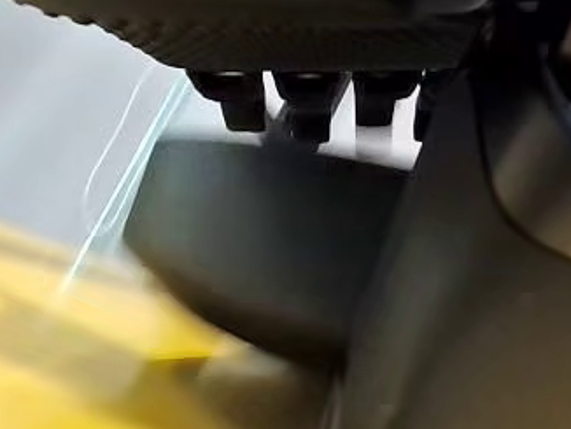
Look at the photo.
Report the depth value at point (484,168). In cm, please.
Answer: 5.5 cm.
How far from the camera would you say point (380,163) is? In cm, please.
Answer: 9.9 cm.
What depth does the camera see point (190,181) at? In cm, please.
Answer: 11.2 cm.
Compute the depth difference, point (200,79) minus point (473,305). In cm, please.
Answer: 6.9 cm.
Distance of point (543,345) from the lens? In cm, please.
Answer: 5.9 cm.
